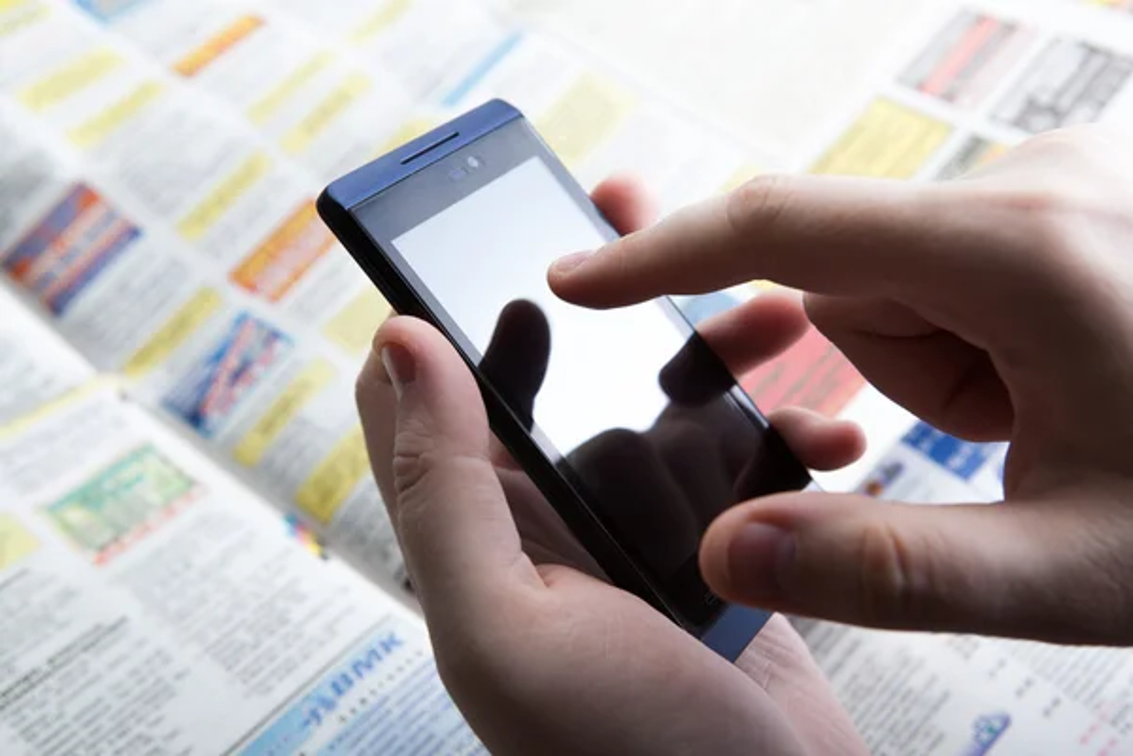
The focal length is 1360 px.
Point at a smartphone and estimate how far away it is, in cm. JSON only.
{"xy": [567, 361], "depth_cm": 24.2}
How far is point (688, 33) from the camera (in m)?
0.358
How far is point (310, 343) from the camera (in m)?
0.313
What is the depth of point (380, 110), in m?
0.348
